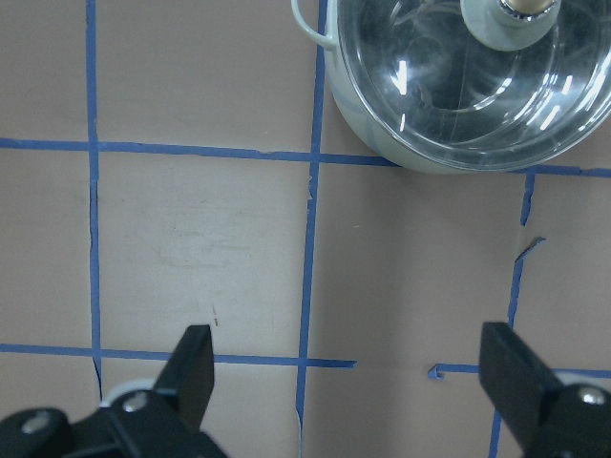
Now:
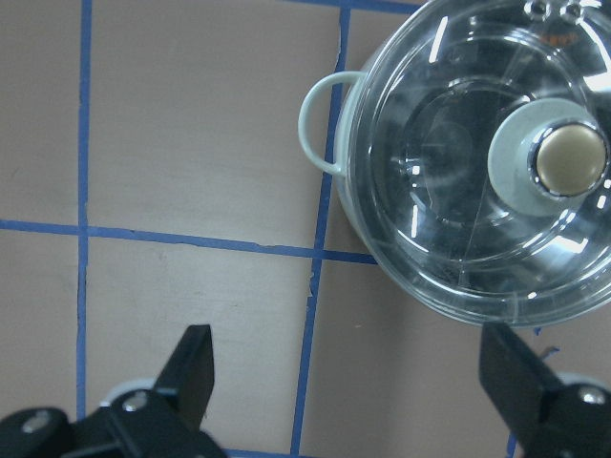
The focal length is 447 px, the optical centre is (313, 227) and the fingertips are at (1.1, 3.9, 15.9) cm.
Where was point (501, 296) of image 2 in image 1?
[492, 149]
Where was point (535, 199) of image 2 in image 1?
[504, 33]
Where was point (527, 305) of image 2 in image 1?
[517, 153]
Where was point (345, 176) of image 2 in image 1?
[336, 45]
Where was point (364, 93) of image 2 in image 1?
out of view
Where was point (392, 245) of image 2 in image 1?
[384, 104]
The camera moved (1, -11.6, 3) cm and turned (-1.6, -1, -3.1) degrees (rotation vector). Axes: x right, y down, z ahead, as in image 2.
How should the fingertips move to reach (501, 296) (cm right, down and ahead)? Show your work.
Match in image 1: (492, 149)
Lens distortion: small
Without the rotation = (492, 149) rotated by (1.6, 1, 3.1) degrees = (506, 146)
Parallax in y = 146 − 296 = -150 px
Pixels from centre = 146 − 227 = -81 px
Depth = (focal length × move down − pixels from centre × move ahead) / parallax = (447 × (-11.6) − (-81) × 3) / (-150) = (-5185.2 − (-243)) / (-150) = -4942.2 / (-150) = 32.9 cm
Right of the camera = (x − centre x) × depth / focal length = (501 − 313) × 32.9 / 447 = 13.8 cm
Down from the camera = (y − centre y) × depth / focal length = (296 − 227) × 32.9 / 447 = 5.1 cm
From the fingertips = (right, down, depth) − fingertips = (13.8, 5.1, 32.9) − (1.1, 3.9, 15.9) = (12.7, 1.2, 17.0) cm
Between the fingers? no
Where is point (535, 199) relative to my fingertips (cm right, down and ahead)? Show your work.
Match in image 1: (504, 33)
Lens distortion: small
Without the rotation = (504, 33) rotated by (1.6, 1, 3.1) degrees = (527, 27)
Parallax in y = 27 − 199 = -172 px
Pixels from centre = 27 − 227 = -200 px
Depth = (focal length × move down − pixels from centre × move ahead) / parallax = (447 × (-11.6) − (-200) × 3) / (-172) = (-5185.2 − (-600)) / (-172) = -4585.2 / (-172) = 26.7 cm
Right of the camera = (x − centre x) × depth / focal length = (535 − 313) × 26.7 / 447 = 13.3 cm
Down from the camera = (y − centre y) × depth / focal length = (199 − 227) × 26.7 / 447 = -1.7 cm
From the fingertips = (right, down, depth) − fingertips = (13.3, -1.7, 26.7) − (1.1, 3.9, 15.9) = (12.2, -5.6, 10.8) cm
Between the fingers? no
